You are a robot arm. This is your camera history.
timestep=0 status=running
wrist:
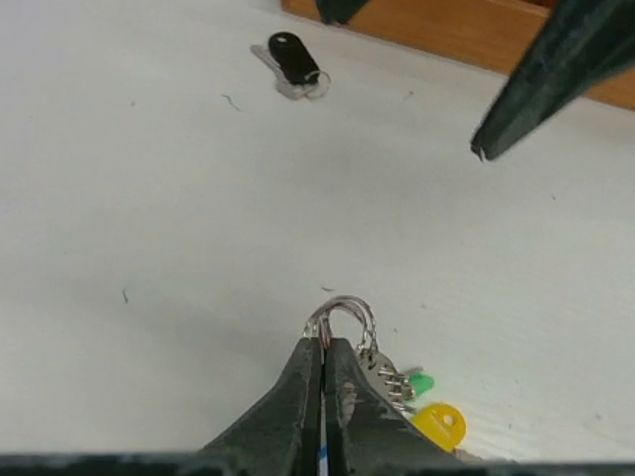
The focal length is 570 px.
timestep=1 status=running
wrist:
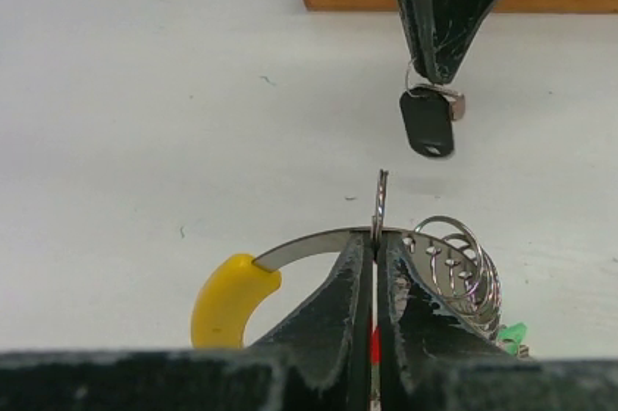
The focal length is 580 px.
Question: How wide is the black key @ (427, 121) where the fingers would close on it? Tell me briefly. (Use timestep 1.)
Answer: It measures about 2.3 cm.

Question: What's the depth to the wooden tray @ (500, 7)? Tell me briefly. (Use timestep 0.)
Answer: About 32.8 cm from the camera.

